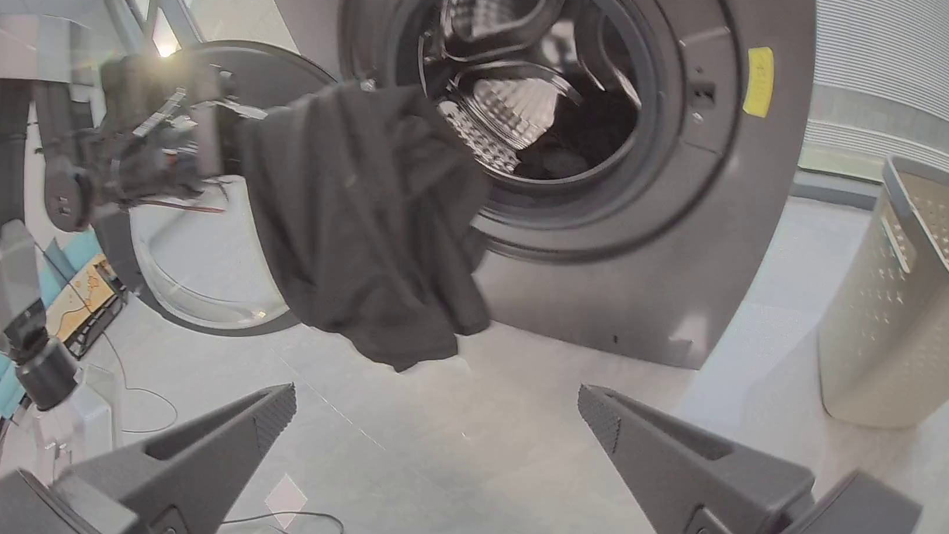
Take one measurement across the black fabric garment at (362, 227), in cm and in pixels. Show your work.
Real span ≈ 18.6 cm
Edge pixels: (269, 268), (485, 175)
Apparent span = √((485 − 269)² + (268 − 175)²) = 235 px
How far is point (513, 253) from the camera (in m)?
0.443
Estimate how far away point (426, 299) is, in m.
0.244
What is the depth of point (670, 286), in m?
0.314
